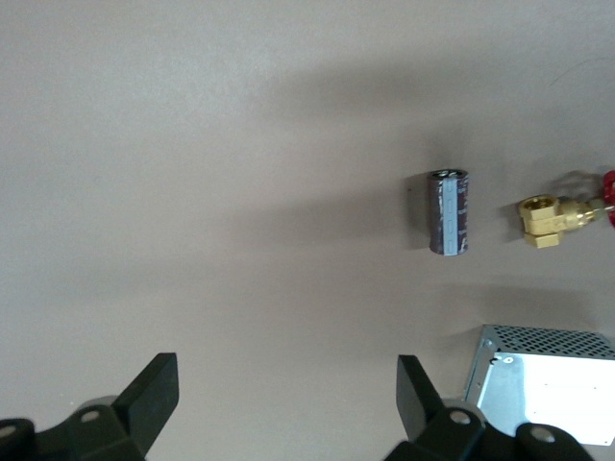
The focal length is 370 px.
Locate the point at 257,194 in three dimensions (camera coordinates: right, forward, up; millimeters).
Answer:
(-44, 304, 33)

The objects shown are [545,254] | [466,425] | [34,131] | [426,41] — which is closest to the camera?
[466,425]

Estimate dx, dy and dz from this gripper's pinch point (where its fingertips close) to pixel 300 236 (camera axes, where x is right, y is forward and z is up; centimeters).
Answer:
(0.2, 15.2, 6.1)

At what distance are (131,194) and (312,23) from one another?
0.195 meters

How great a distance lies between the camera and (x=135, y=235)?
0.322 m

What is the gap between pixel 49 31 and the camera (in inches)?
10.42

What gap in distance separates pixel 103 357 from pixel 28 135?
218mm

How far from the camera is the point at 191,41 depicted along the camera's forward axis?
0.866 feet

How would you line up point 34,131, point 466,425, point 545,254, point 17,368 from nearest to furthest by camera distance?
point 466,425, point 34,131, point 545,254, point 17,368

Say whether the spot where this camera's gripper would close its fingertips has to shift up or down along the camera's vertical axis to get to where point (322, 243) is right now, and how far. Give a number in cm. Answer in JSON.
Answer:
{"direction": "up", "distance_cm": 5.5}

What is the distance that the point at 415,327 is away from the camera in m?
0.346

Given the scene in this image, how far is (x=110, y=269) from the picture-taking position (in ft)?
1.099

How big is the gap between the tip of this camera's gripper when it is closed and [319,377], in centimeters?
22.4

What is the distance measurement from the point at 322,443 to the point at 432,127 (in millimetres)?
344

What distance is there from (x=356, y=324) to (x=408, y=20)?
0.250 meters

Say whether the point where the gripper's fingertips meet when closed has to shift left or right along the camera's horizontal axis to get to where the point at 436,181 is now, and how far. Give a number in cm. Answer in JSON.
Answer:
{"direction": "right", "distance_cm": 10.2}

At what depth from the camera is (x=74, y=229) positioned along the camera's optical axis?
0.321 metres

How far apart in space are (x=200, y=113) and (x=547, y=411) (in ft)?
1.275

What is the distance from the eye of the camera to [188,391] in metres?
0.385

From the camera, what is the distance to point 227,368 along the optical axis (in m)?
0.372

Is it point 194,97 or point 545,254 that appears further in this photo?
point 545,254

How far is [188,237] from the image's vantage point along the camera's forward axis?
321mm

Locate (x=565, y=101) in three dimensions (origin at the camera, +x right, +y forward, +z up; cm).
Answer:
(18.6, 26.9, 9.7)

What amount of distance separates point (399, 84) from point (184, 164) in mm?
176

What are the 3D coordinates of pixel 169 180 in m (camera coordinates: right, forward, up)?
(-0.115, 0.302, 0.044)

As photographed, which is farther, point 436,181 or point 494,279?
point 494,279

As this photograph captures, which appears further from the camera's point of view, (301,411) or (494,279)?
(301,411)
